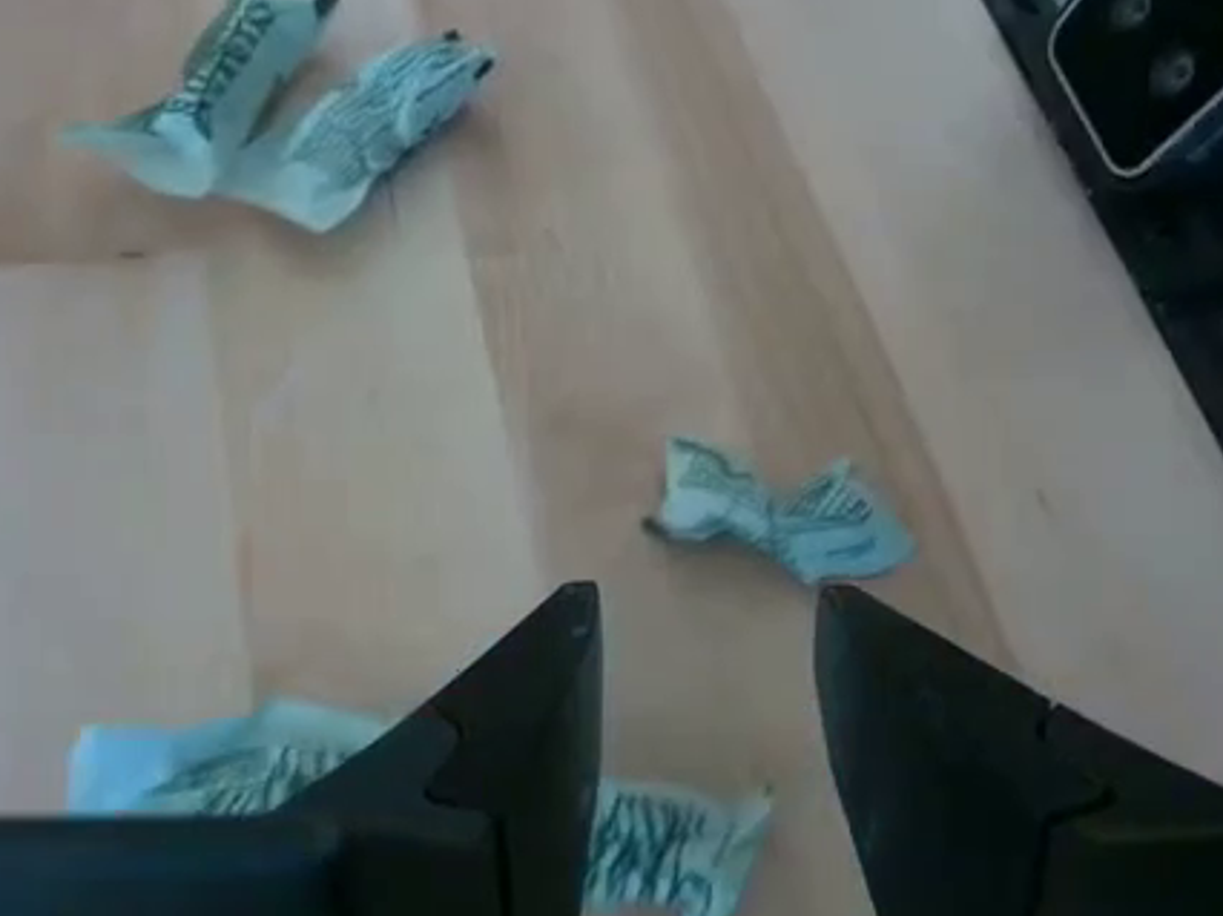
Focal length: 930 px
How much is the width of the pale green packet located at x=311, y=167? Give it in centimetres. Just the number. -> 1.9
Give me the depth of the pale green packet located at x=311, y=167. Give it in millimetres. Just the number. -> 170
